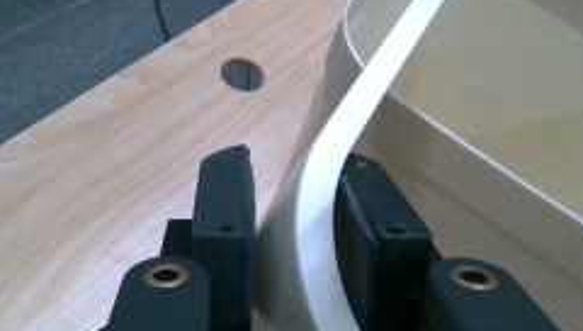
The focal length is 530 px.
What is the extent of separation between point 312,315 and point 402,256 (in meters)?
0.016

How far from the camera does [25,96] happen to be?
1230 millimetres

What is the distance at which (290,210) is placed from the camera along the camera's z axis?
0.085 m

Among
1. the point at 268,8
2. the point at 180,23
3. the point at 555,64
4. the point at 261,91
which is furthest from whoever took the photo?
the point at 180,23

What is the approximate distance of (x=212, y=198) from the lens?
8.7cm

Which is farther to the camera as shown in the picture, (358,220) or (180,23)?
(180,23)

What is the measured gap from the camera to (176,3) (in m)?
1.558

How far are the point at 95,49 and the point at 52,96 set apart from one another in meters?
0.195

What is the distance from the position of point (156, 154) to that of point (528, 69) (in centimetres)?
32.0

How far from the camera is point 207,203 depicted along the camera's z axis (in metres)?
0.086

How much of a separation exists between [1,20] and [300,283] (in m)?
1.533

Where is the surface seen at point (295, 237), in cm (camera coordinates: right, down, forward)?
(0.0, 1.1, 8.1)

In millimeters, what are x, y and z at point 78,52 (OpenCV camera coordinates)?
(-566, -301, 1352)

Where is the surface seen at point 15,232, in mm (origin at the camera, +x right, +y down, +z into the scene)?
(-224, 54, 409)

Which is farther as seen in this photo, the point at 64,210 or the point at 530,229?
the point at 64,210

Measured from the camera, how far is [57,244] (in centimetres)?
41.4

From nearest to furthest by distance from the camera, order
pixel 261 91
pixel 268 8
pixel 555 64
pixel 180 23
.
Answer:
pixel 555 64, pixel 261 91, pixel 268 8, pixel 180 23

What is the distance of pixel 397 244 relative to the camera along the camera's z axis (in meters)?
0.078

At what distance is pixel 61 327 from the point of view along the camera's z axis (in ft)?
1.249

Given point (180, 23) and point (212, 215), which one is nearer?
point (212, 215)

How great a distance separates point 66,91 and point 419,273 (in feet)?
4.411

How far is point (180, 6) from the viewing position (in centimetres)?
155.4

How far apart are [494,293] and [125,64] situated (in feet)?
4.640
